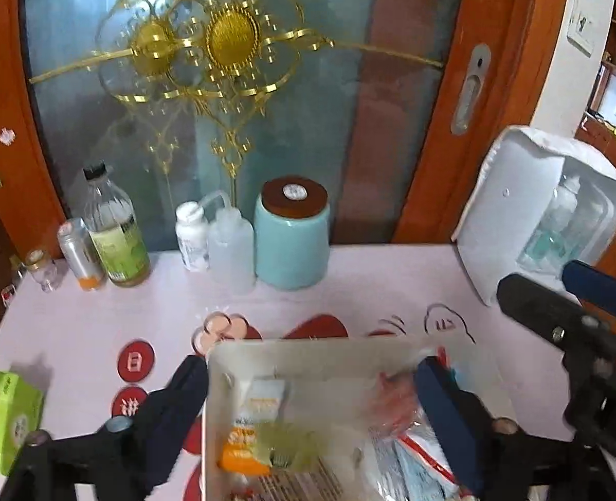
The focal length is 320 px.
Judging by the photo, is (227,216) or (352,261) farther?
(352,261)

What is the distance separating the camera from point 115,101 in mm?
349

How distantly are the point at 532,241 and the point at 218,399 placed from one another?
0.47 metres

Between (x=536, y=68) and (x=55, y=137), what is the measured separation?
74.2cm

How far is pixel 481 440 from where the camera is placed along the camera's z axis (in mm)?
61

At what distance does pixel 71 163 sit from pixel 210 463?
457mm

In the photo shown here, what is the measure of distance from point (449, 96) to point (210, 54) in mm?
338

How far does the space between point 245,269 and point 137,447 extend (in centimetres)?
37.0

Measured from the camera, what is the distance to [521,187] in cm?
35.7

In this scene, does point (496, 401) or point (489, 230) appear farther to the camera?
point (489, 230)

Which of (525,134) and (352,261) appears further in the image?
(352,261)

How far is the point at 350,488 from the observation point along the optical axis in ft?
0.76

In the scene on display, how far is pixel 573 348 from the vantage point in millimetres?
77

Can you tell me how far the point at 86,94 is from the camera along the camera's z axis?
0.32 metres

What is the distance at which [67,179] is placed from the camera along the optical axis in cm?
38.9

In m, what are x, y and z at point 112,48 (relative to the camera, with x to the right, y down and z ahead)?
(-0.253, -0.271, 0.292)

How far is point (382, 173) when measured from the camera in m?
0.51

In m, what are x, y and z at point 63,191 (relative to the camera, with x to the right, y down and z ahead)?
(-0.397, -0.107, 0.397)

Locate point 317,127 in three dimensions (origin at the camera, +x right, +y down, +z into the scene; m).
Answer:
(0.014, -0.179, 0.438)

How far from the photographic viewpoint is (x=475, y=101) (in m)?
0.41

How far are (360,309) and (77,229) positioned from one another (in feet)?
1.39

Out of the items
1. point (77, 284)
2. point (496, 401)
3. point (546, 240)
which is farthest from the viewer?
point (77, 284)

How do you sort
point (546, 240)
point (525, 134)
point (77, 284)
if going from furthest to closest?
1. point (77, 284)
2. point (546, 240)
3. point (525, 134)
